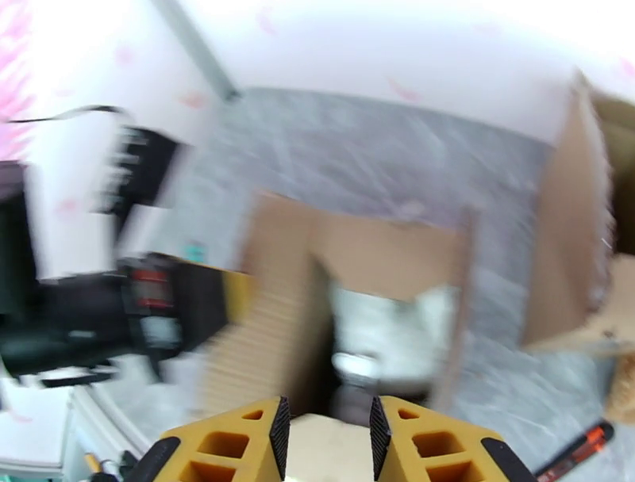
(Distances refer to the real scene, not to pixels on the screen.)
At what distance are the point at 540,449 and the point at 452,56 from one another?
533 millimetres

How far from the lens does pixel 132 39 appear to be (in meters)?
0.431

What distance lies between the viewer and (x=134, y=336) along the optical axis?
0.539 ft

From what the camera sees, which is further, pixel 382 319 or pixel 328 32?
pixel 328 32

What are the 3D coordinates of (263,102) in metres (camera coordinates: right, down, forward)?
(-0.130, -0.281, 0.625)

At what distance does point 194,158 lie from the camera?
679 mm

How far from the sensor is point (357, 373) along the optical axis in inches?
10.48

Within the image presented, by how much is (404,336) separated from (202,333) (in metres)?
0.158

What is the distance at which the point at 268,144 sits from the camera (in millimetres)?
573

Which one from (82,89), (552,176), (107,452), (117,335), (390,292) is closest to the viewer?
(117,335)

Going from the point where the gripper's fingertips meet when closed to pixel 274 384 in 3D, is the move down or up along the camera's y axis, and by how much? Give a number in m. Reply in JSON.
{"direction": "down", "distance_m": 0.063}

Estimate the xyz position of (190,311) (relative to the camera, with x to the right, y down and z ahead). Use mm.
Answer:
(-82, 42, 185)

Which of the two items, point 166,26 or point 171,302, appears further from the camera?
point 166,26

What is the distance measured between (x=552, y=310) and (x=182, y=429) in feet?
1.014

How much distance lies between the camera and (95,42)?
0.370m

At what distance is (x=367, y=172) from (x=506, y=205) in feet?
0.693

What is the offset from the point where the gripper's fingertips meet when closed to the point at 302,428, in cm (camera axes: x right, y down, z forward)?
(-2.1, 9.4, 13.7)

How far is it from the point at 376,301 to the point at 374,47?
0.384 m

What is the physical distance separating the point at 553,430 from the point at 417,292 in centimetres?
29.2

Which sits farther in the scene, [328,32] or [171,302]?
[328,32]

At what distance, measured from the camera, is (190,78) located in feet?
1.930

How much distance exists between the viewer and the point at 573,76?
0.298m

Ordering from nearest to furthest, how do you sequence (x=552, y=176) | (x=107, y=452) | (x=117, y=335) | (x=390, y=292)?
(x=117, y=335) → (x=390, y=292) → (x=552, y=176) → (x=107, y=452)

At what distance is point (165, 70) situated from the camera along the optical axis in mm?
529

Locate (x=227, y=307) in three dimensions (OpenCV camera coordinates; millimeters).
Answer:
(-65, 43, 210)

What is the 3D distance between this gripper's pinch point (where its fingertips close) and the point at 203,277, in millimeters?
134

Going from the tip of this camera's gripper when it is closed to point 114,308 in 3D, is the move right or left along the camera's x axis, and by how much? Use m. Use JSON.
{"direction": "left", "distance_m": 0.122}
